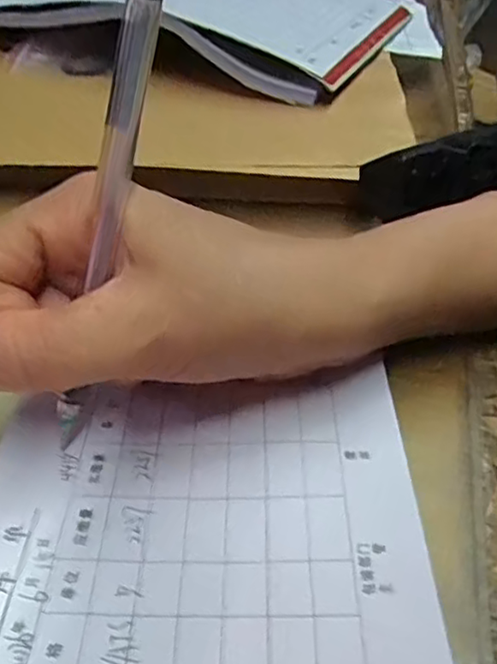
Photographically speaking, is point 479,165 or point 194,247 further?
point 479,165

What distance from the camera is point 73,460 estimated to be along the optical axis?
20.1 centimetres

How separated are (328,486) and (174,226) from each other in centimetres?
9.0

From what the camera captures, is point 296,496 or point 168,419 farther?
point 168,419

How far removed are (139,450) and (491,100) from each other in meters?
1.27

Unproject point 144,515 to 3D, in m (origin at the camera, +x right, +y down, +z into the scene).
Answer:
(-0.031, 0.054, 0.185)

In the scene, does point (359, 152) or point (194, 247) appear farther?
point (359, 152)

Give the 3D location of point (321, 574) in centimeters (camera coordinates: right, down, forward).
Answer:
(2.0, 6.6, 17.0)

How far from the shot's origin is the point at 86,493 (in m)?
0.19

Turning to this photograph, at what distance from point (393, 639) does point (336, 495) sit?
0.04m

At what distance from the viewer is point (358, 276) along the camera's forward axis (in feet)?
0.65

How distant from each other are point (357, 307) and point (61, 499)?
107 millimetres

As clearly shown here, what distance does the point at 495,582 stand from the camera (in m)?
0.18

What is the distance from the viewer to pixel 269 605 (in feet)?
0.54

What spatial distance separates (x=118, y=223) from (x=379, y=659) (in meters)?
0.13

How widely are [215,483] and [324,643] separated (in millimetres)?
58

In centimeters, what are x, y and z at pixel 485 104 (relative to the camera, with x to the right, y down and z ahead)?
(46.1, -43.9, 128.0)

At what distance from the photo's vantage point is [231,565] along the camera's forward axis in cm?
17.2

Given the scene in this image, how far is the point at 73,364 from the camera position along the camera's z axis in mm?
170

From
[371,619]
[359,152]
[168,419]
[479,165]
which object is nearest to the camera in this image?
[371,619]

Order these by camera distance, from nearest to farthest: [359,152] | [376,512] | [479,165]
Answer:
[376,512] < [479,165] < [359,152]

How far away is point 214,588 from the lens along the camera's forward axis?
0.550 ft

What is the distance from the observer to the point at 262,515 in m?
0.18
